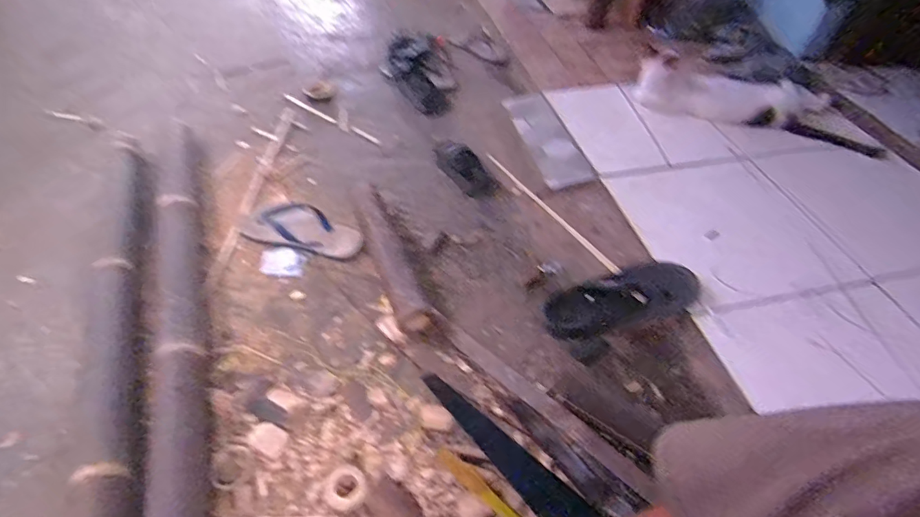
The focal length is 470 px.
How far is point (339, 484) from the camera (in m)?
0.656
